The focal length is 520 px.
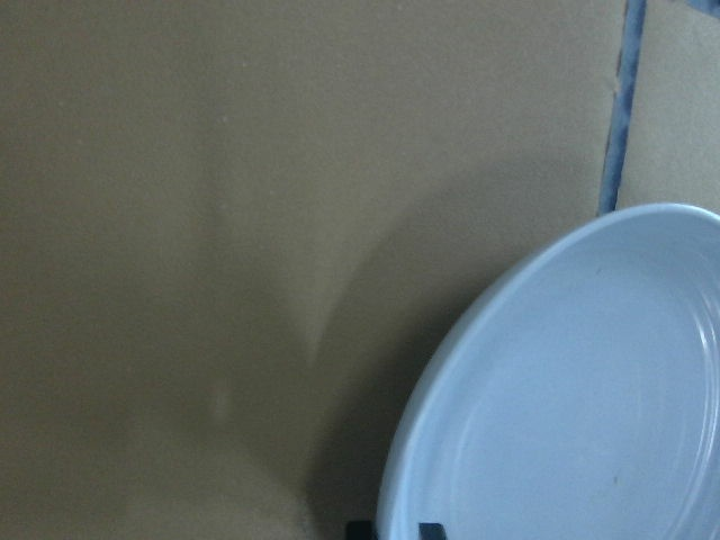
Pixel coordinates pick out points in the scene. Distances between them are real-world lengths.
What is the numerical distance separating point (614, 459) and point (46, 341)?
0.680 ft

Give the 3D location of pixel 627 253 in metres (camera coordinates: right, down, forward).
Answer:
(0.097, -0.007, 0.190)

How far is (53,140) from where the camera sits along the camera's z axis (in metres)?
0.124

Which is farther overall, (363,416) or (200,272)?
(363,416)

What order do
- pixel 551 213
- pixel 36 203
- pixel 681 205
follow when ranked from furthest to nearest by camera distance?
pixel 681 205 → pixel 551 213 → pixel 36 203

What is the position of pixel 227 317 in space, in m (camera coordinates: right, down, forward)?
(-0.037, 0.013, 0.147)

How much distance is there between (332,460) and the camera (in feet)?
0.542

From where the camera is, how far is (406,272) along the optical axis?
16.7cm

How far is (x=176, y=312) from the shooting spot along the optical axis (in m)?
0.141

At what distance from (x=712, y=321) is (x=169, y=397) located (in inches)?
8.33

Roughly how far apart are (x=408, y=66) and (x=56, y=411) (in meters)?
0.136

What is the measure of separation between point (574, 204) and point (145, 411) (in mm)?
158

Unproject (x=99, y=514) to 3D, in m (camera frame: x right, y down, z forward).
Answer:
(-0.070, 0.065, 0.140)

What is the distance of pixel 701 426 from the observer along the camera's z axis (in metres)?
0.228

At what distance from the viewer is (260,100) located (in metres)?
0.142

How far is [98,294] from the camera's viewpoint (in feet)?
0.435

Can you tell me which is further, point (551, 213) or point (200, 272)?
point (551, 213)

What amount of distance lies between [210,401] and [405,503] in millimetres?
71

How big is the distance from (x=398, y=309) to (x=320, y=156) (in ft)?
0.177

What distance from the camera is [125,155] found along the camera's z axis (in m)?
0.131

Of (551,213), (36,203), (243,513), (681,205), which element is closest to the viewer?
(36,203)

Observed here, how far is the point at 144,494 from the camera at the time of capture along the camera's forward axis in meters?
0.144

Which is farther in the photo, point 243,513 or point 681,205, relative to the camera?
point 681,205
